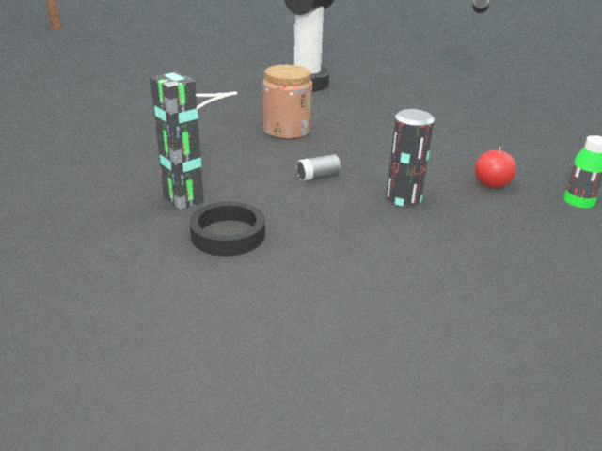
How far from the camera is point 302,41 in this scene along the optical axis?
1233 millimetres

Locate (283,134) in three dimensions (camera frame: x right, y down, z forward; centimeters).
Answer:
(-3.1, -16.3, 102.9)

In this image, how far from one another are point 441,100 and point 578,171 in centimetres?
46.3

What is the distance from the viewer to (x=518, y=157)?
3.287ft

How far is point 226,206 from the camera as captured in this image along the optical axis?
78.3 centimetres

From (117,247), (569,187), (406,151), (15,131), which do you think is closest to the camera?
(117,247)

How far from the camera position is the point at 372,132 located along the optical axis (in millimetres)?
1078

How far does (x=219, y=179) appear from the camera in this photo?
899 mm

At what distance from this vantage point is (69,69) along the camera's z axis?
1.356 meters

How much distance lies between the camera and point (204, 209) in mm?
773

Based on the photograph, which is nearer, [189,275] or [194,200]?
[189,275]

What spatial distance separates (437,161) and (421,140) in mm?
210

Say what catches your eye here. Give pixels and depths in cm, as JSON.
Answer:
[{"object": "box", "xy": [178, 139], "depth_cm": 76.1}]

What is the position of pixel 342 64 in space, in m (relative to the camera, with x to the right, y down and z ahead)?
(0.106, -0.409, 1.458)

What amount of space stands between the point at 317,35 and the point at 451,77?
0.369 meters

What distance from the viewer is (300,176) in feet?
2.962

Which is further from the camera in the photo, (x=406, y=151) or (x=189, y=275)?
(x=406, y=151)

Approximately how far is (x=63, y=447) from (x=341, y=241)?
0.412 meters
